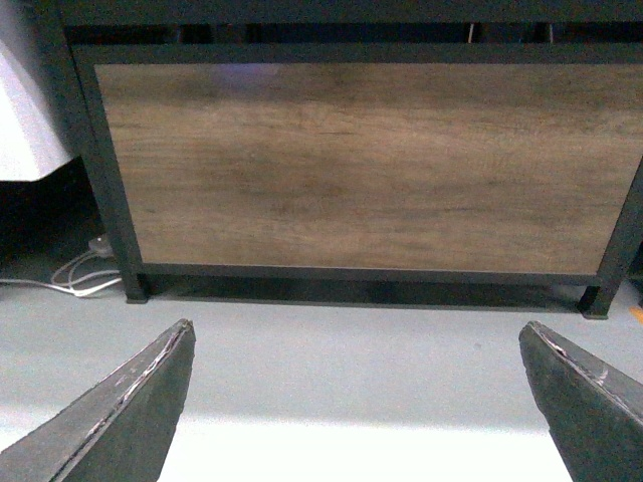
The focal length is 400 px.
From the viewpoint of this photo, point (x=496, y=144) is 26.0 inches away.
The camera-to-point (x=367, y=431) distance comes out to 25.2 inches.
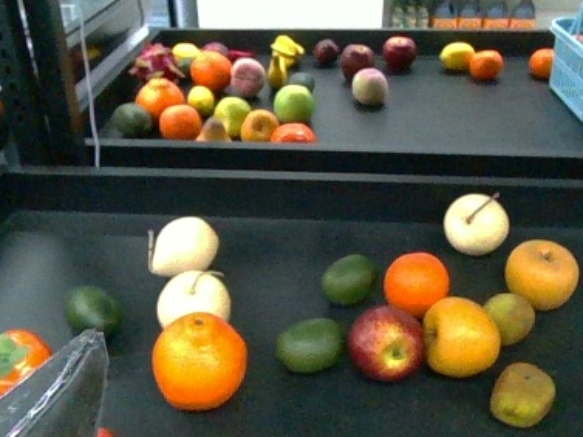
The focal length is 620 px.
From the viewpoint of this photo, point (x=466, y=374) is 26.6 inches away.
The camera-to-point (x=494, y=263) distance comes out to 34.9 inches.
